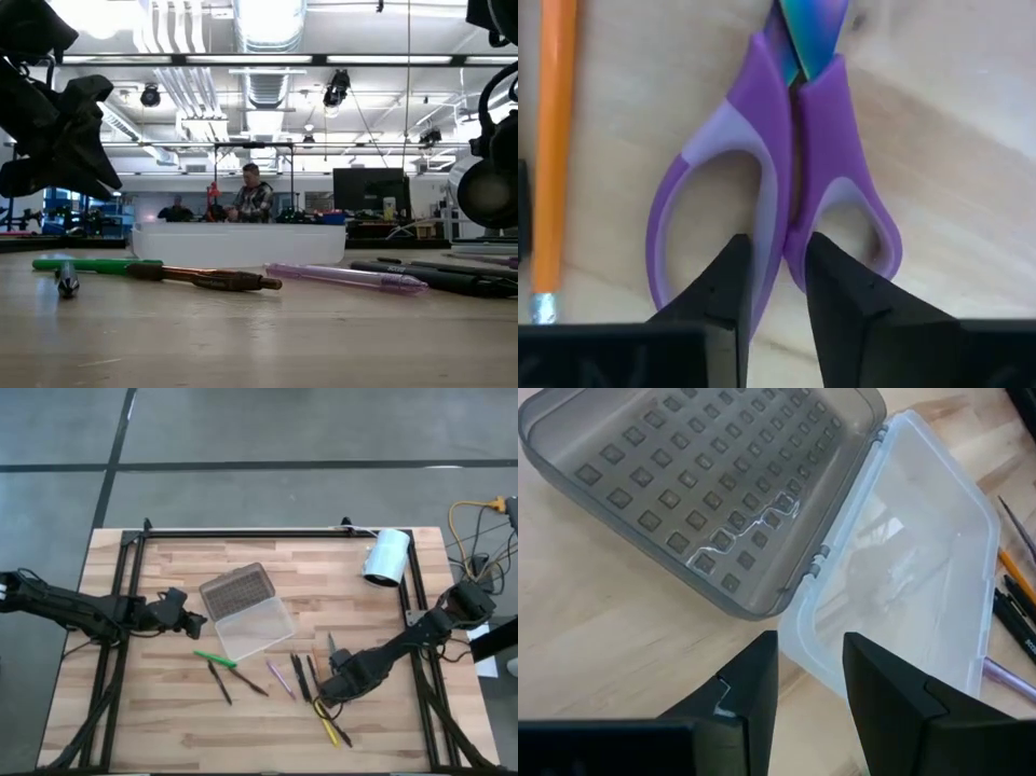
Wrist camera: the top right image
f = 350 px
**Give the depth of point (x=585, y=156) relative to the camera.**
0.084 m

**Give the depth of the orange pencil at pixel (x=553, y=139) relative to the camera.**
0.080 m

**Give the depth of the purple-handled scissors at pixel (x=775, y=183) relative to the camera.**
0.088 m

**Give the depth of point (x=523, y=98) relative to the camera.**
0.087 m

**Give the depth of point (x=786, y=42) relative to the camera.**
0.079 m

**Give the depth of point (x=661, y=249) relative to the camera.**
0.092 m

